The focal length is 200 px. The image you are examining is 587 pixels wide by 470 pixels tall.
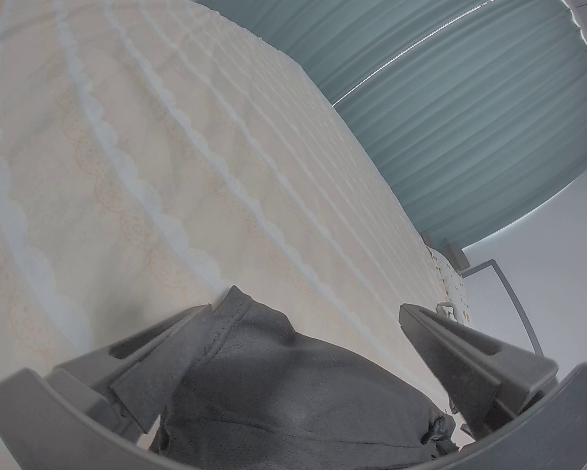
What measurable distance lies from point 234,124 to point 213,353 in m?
0.226

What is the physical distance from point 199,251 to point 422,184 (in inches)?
67.63

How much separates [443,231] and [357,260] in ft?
5.865

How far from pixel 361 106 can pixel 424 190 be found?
83.7 cm

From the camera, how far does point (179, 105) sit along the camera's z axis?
0.158 meters

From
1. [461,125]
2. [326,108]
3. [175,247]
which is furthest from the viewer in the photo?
[461,125]

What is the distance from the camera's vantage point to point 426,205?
147.7 cm

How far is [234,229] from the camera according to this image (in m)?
0.157

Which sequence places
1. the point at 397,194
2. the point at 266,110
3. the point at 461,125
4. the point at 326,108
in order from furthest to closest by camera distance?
the point at 397,194 > the point at 461,125 > the point at 326,108 > the point at 266,110

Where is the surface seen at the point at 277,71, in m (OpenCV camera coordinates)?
(-0.053, -0.472, 0.474)

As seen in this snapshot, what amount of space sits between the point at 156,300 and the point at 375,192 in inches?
27.01

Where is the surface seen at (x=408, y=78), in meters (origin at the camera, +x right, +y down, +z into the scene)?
(0.790, -1.059, 1.002)

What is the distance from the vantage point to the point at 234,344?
10.1cm

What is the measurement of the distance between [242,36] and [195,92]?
1.578 feet

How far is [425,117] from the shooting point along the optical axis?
1111 millimetres

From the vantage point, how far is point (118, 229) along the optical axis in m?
0.093

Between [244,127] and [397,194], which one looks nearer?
[244,127]

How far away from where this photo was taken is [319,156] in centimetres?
37.8

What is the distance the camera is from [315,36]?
1.030m

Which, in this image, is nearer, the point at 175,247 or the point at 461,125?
the point at 175,247

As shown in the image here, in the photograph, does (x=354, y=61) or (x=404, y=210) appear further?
(x=404, y=210)

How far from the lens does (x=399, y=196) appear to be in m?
1.519

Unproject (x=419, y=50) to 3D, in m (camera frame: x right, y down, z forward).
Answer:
(0.846, -1.220, 0.858)
